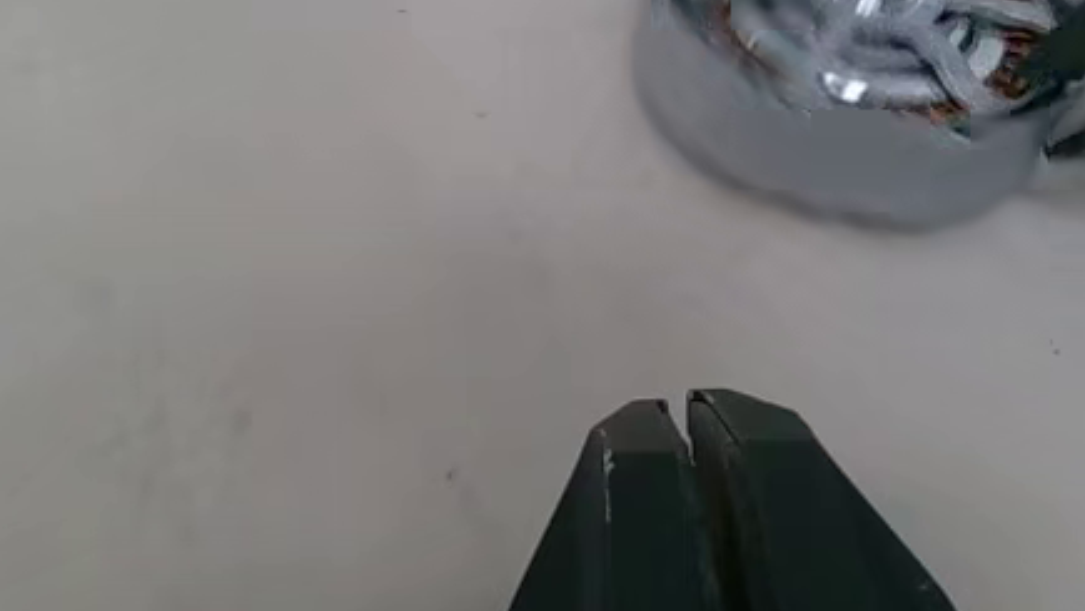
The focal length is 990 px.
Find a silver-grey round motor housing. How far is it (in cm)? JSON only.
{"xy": [839, 28], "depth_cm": 18.1}
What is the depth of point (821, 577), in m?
0.067
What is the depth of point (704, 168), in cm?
18.3
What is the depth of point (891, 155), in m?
0.173
